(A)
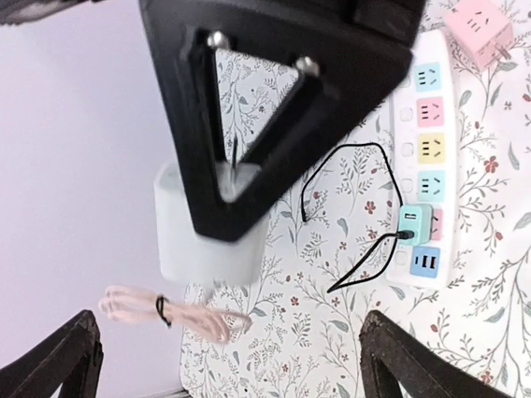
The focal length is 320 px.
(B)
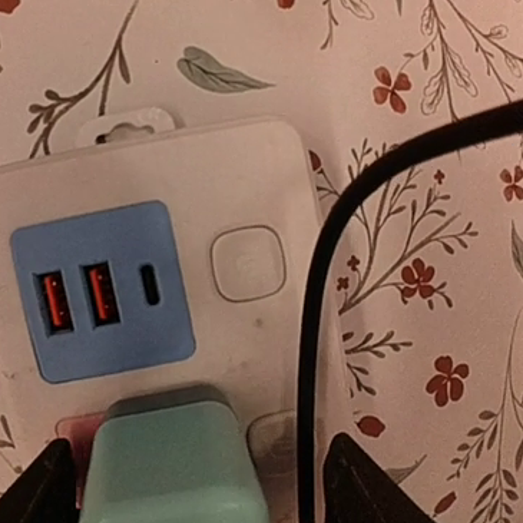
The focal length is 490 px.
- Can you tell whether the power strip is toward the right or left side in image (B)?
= left
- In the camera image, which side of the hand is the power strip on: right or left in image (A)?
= right
